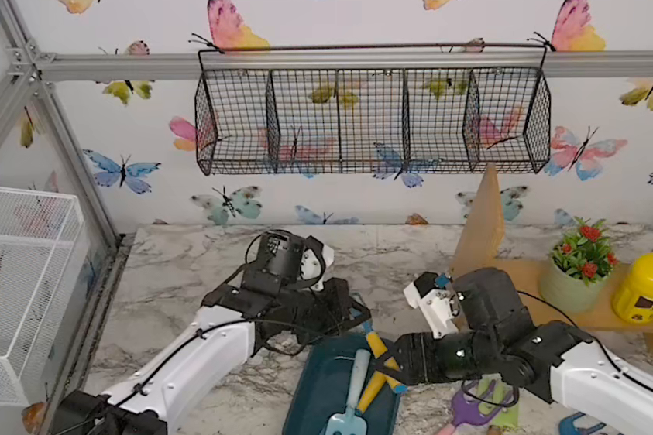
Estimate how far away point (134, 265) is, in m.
1.19
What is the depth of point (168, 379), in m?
0.53
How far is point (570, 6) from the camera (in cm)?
91.8
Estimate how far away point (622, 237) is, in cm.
123.1
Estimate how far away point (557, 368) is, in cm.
59.2
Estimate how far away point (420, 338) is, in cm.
73.3
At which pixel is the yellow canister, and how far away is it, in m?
(651, 278), 0.921 m
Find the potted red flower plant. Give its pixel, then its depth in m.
(586, 240), 0.901 m
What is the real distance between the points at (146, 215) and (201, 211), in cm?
12.1
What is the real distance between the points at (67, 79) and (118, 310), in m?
0.42
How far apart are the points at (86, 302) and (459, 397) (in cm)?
77.2
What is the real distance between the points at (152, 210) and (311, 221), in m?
0.33
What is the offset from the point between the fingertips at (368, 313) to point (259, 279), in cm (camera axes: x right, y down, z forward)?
-13.5, -4.8, -16.6
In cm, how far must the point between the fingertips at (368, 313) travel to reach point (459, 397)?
23.5
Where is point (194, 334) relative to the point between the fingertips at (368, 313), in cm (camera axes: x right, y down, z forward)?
-18.0, 1.2, -28.6
